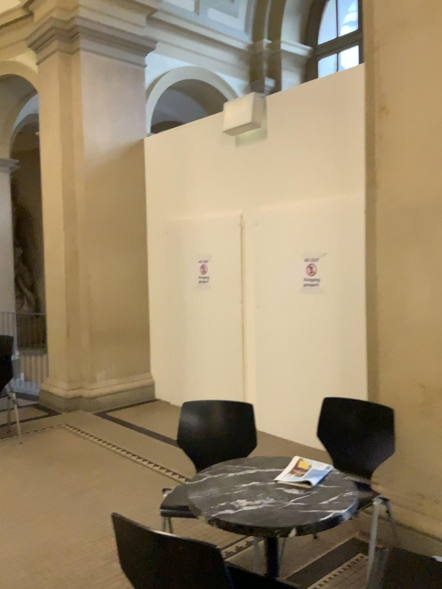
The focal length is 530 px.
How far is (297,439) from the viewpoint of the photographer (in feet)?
15.2

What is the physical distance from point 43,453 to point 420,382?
123 inches

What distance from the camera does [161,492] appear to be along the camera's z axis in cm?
347

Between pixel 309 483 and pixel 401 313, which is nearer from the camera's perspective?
pixel 309 483

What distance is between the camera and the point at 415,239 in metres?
2.79

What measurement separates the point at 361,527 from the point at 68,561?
1.64 m

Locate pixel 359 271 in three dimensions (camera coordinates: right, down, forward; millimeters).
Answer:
(1093, -184, 4172)

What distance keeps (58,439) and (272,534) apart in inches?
136

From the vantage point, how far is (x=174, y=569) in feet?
5.03

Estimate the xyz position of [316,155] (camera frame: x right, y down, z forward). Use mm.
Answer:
(808, -1168, 4416)

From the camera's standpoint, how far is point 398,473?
9.62ft

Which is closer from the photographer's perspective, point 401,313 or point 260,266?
point 401,313

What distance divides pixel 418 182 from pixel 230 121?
8.58ft

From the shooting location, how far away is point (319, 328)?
4.46 metres

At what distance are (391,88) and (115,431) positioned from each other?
3734 millimetres

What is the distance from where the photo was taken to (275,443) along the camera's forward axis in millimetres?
4585

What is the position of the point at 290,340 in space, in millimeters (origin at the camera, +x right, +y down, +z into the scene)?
(614, 407, 4693)

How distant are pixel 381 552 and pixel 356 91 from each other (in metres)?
3.23

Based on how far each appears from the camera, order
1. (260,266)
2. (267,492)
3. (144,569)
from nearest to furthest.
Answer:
(144,569), (267,492), (260,266)

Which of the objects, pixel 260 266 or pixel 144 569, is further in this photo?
pixel 260 266

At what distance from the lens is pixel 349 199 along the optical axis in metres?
4.19

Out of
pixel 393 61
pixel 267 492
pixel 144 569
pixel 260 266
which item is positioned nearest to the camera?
pixel 144 569

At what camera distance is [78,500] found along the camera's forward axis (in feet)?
11.7
